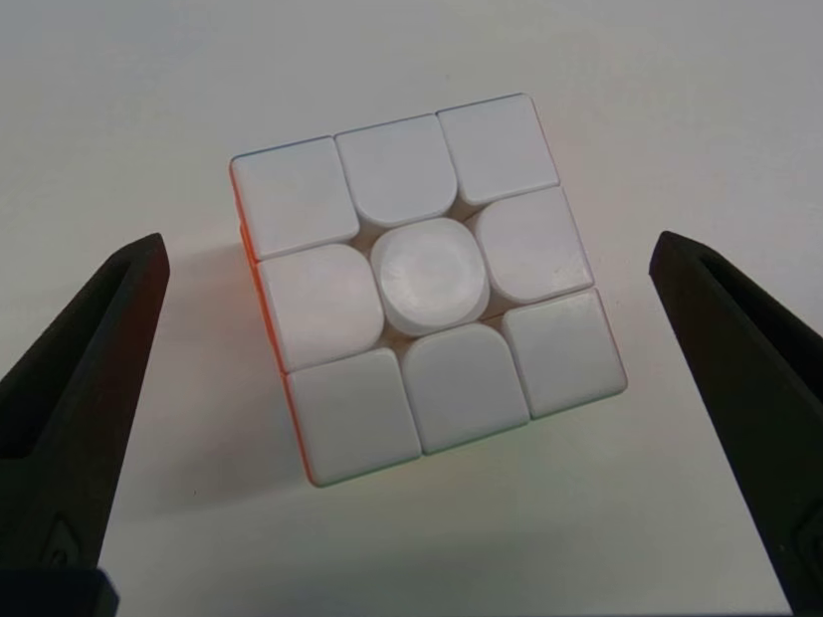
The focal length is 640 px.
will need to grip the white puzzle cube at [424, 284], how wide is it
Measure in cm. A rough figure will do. 6 cm
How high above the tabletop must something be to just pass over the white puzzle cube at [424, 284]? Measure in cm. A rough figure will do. 6 cm
